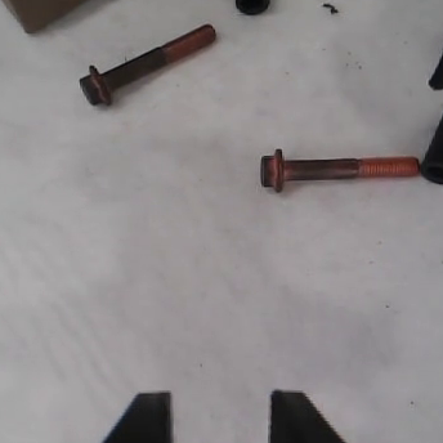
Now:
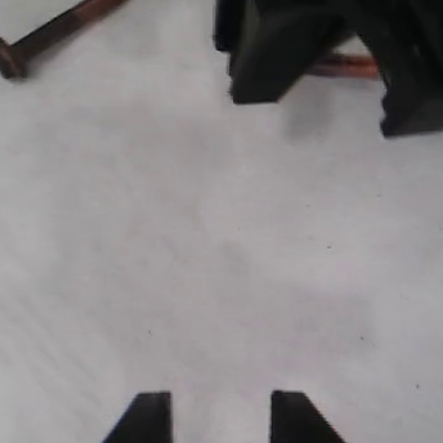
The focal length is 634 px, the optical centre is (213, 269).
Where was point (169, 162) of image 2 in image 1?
[235, 200]
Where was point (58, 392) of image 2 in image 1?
[103, 406]
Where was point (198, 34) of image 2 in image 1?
[278, 83]
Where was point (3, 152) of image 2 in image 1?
[80, 171]
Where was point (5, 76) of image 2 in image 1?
[92, 103]
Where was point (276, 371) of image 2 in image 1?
hidden
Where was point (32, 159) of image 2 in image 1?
[107, 181]
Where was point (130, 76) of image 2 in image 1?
[209, 114]
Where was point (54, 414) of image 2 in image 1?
[96, 426]
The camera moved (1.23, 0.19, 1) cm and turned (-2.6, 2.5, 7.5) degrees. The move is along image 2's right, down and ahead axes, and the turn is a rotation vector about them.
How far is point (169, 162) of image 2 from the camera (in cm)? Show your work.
Match in image 1: (235, 200)
Lens distortion: small
Corrected for the turn = (235, 200) rotated by (2.6, -2.5, -7.5) degrees = (196, 170)
Parallax in x = 196 - 169 = 27 px
Pixels from centre = 196 - 213 = -17 px
Depth = (focal length * move right - pixels from centre * move ahead) / parallax = (634 * 1.23 - (-17) * 1) / 27 = (779.82 - (-17)) / 27 = 796.82 / 27 = 29.5 cm
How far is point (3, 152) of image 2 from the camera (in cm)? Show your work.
Match in image 1: (80, 171)
Lens distortion: small
Corrected for the turn = (80, 171) rotated by (2.6, -2.5, -7.5) degrees = (36, 161)
Parallax in x = 36 - 3 = 33 px
Pixels from centre = 36 - 213 = -177 px
Depth = (focal length * move right - pixels from centre * move ahead) / parallax = (634 * 1.23 - (-177) * 1) / 33 = (779.82 - (-177)) / 33 = 956.82 / 33 = 29.0 cm
